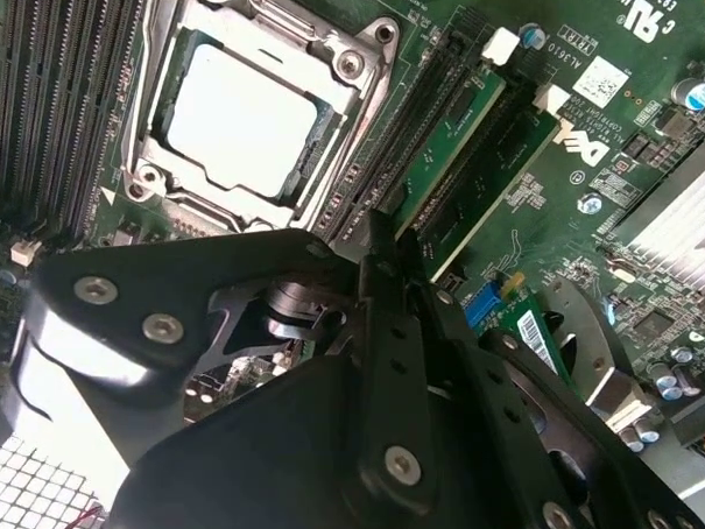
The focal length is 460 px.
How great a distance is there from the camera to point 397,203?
0.540 ft

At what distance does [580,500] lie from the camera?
9.2 centimetres

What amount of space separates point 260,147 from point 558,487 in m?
0.130

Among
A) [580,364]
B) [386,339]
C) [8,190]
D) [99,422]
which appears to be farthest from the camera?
[8,190]

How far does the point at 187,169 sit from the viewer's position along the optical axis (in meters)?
0.165

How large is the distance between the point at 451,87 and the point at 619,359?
0.311ft

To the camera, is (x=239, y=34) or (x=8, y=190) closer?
(x=239, y=34)

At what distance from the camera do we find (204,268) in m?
0.092

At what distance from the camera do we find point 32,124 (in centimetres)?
16.7

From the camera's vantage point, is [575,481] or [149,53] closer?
[575,481]

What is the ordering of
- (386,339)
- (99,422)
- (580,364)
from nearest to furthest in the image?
(99,422) → (386,339) → (580,364)

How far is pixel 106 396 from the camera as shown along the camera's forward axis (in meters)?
0.071

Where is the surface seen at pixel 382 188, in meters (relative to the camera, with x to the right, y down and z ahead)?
(0.011, -0.028, 0.169)

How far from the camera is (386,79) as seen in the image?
0.486 ft

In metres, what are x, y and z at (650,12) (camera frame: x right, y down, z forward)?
(0.087, -0.074, 0.133)

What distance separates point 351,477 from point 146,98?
5.71 inches

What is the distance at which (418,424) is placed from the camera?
7.4 cm

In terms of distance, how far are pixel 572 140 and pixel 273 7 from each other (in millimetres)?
106

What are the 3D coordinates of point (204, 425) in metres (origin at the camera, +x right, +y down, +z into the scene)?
(-0.021, 0.023, 0.066)

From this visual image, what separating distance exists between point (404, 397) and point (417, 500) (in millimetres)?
19

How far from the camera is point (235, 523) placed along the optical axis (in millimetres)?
56

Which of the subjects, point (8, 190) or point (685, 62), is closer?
point (685, 62)
